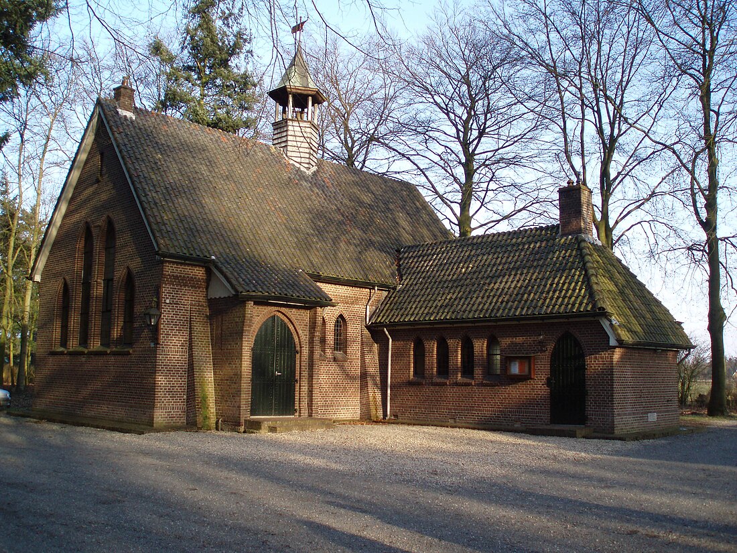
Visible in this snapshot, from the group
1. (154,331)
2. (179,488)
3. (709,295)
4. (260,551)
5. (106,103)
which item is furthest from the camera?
(709,295)

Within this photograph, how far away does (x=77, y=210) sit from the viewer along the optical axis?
20.7 m

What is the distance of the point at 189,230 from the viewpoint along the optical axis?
18062mm

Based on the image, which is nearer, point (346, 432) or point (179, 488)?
point (179, 488)

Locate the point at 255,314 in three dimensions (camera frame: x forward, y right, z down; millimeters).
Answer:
(17562, -2878, 956)

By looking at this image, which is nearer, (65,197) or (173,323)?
(173,323)

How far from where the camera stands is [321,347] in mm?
20422

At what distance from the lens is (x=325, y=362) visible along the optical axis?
798 inches

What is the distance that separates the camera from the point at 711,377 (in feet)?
85.9

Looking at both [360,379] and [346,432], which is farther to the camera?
[360,379]

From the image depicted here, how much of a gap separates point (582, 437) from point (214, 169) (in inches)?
518

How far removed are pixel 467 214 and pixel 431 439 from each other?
62.8 feet

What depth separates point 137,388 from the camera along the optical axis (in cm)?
1728

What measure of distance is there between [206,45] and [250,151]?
1294cm

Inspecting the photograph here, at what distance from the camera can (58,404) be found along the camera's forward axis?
20.1 metres

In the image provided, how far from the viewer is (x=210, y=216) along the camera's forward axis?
19.2 meters

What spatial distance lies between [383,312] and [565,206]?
21.1 feet

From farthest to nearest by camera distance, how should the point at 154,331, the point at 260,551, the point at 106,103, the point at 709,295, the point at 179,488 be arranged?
the point at 709,295, the point at 106,103, the point at 154,331, the point at 179,488, the point at 260,551

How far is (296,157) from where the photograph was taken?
83.7 feet

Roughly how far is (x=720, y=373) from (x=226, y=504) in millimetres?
22998

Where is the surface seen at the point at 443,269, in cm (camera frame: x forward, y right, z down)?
(2228, 244, -24)

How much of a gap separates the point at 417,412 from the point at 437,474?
9809 millimetres

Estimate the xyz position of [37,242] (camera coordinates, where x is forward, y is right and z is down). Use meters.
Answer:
(34.25, -16.47, -1.70)
